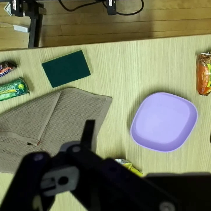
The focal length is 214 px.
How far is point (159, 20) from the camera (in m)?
1.231
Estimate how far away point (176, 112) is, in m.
0.646
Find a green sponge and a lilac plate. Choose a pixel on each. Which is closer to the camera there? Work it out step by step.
Green sponge: at (66, 68), depth ≈ 55.6 cm
Lilac plate: at (164, 120), depth ≈ 65.4 cm
Depths: 55.6 < 65.4
Closer: green sponge
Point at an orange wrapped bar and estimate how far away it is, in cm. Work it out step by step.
Location: (206, 72)
Edge pixels: (205, 52), (205, 95)
Apparent size = 95 - 52 = 43 px
Real size ≈ 12.1 cm
Depth = focal length × real size / apparent size = 214 × 12.1 / 43 = 60.2 cm
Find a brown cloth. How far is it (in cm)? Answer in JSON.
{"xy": [70, 117], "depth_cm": 62.5}
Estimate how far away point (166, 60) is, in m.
0.586
